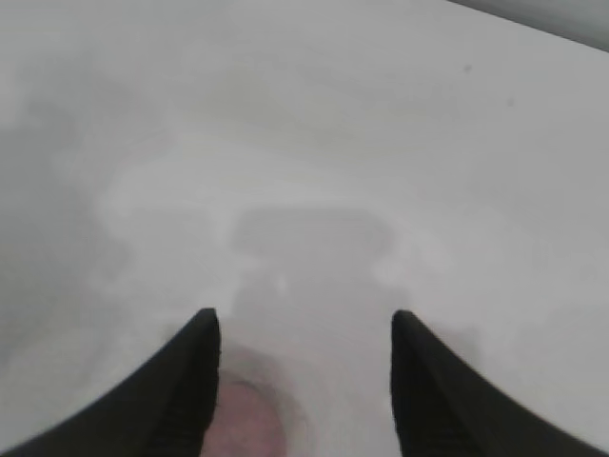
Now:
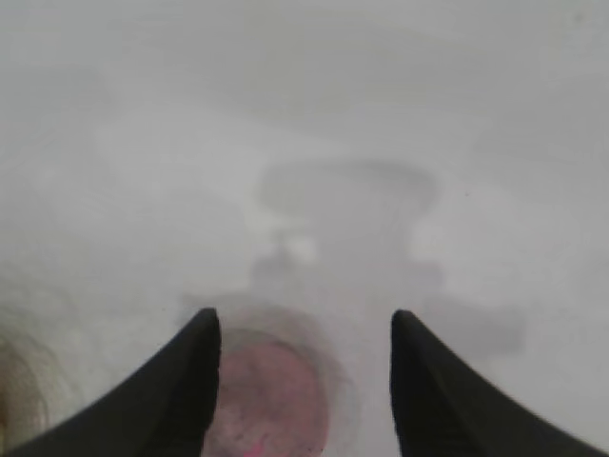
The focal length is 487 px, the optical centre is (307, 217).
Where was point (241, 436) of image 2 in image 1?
out of view
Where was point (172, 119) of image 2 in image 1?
[153, 170]
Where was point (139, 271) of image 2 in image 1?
[112, 310]
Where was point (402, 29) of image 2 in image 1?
[363, 103]
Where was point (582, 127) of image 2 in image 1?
[513, 194]
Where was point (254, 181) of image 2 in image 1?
[226, 229]
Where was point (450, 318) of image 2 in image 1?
hidden
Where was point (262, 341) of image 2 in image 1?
[226, 379]
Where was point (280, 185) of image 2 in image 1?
[250, 233]
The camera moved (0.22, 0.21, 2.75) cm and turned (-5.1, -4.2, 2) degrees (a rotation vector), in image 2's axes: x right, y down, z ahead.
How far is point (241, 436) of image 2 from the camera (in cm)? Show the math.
Match in image 1: out of view, so can't triangulate
Depth ≈ 25.5 cm
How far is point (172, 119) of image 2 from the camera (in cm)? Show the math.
Match in image 1: (153, 170)
Lens distortion: small
With the camera's turn undone = (153, 170) rotated by (5.1, 4.2, -2) degrees = (188, 132)
Parallax in x = 188 − 172 = 16 px
Pixels from centre = 188 − 307 = -119 px
Depth = (focal length × move right − pixels from centre × move ahead) ÷ parallax = (487 × 0.22 − (-119) × 2.75) ÷ 16 = (107.14 − (-327.25)) ÷ 16 = 434.39 ÷ 16 = 27.1 cm
